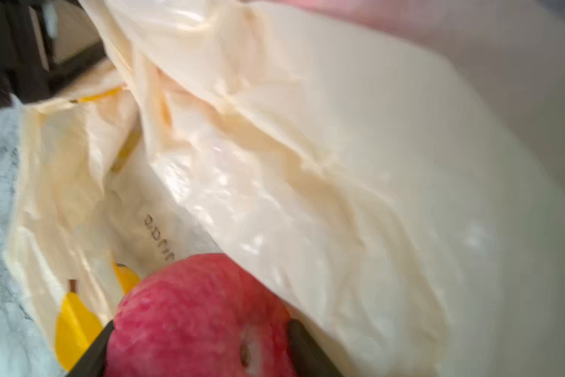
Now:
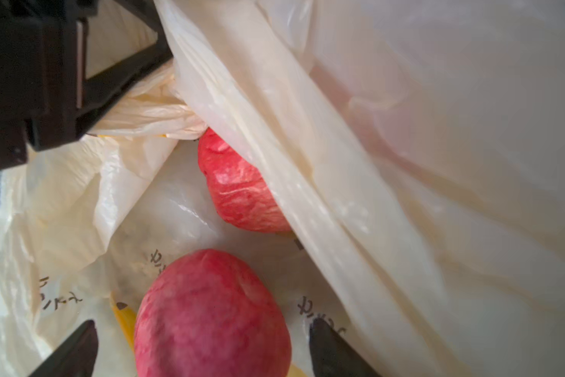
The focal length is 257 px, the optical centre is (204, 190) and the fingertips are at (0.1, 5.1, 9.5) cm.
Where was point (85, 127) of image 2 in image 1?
[58, 87]
